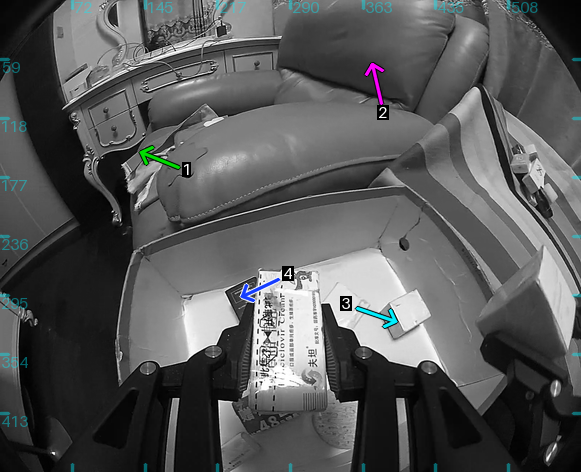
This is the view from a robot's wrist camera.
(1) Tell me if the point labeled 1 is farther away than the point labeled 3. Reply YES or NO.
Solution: YES
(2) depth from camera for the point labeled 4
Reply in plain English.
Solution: Roughly 24.0 centimetres from the viewpoint.
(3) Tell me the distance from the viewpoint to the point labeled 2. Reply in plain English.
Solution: 39.5 centimetres, roughly.
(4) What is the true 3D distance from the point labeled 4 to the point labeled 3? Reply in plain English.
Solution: Approximately 17.8 centimetres.
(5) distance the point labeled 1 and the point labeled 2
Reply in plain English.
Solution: Estimated: 70.1 centimetres.
